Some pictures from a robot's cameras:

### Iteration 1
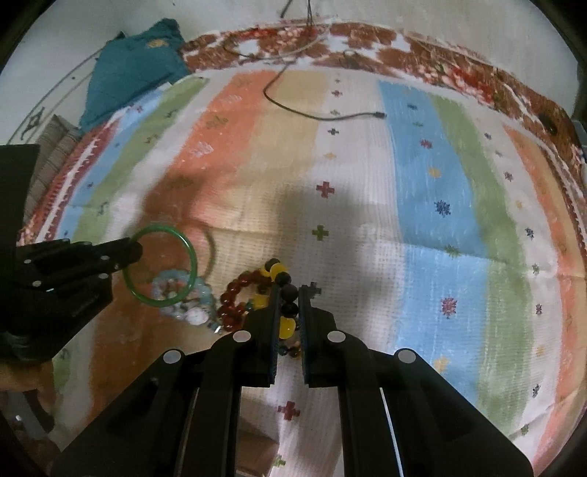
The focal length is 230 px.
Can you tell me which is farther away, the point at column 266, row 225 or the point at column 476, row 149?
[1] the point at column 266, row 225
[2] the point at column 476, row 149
[2]

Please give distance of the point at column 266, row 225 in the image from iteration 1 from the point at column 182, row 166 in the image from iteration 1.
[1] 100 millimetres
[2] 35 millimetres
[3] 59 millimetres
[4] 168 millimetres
[4]


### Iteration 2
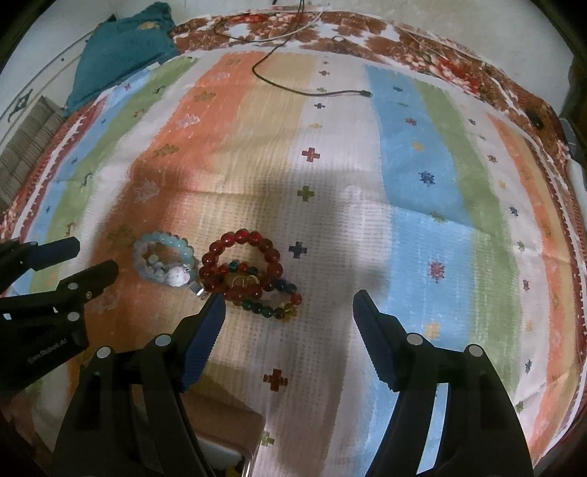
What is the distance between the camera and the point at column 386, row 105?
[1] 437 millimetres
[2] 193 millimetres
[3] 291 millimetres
[3]

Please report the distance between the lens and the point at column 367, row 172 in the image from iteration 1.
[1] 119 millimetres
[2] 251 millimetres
[2]


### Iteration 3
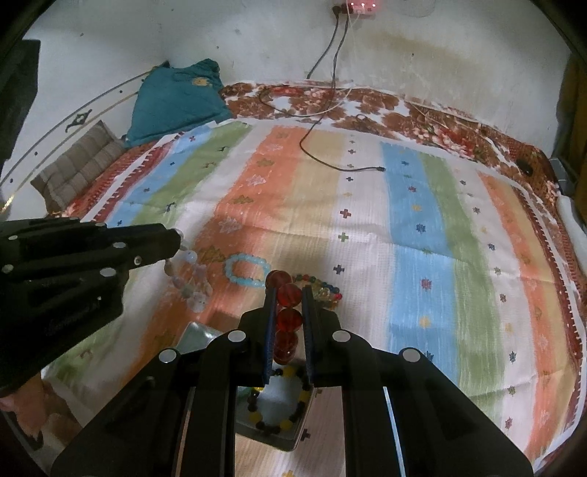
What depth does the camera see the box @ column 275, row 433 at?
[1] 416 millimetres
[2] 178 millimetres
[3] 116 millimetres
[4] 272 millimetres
[2]

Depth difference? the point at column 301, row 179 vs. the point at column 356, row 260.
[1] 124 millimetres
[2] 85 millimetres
[1]

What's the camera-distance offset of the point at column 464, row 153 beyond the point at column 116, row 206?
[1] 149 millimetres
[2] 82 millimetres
[1]


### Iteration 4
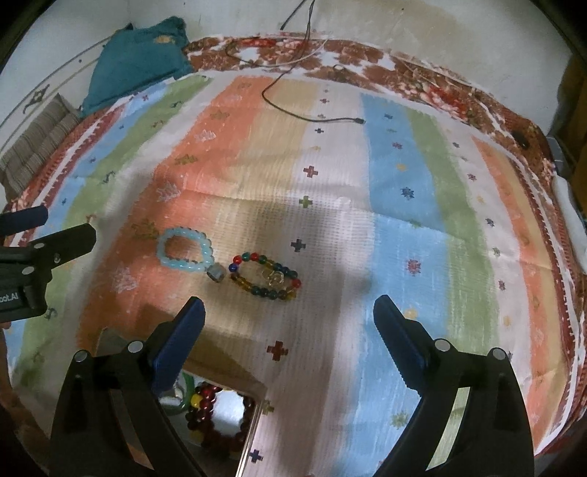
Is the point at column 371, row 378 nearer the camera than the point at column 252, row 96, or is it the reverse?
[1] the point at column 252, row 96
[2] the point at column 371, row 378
[2]

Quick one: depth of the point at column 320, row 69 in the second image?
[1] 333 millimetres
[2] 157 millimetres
[1]

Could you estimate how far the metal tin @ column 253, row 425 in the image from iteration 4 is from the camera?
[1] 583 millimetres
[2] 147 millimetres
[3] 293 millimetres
[2]

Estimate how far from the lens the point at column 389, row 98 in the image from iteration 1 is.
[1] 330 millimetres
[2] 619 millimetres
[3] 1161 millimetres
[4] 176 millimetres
[1]

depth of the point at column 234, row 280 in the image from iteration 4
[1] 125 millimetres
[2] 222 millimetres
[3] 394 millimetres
[2]

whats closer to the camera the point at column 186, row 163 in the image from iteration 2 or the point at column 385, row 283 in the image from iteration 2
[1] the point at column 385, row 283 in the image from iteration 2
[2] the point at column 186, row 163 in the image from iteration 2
[1]

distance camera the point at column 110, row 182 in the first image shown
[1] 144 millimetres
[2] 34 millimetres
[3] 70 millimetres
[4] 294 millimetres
[4]

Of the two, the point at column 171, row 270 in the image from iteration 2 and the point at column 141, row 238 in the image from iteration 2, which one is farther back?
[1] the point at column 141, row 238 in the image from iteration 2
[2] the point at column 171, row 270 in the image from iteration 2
[1]

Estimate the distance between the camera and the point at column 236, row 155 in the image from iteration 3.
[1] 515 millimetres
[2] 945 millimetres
[1]

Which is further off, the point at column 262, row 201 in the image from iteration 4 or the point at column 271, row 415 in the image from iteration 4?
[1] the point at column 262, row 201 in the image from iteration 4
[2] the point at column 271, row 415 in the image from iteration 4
[1]

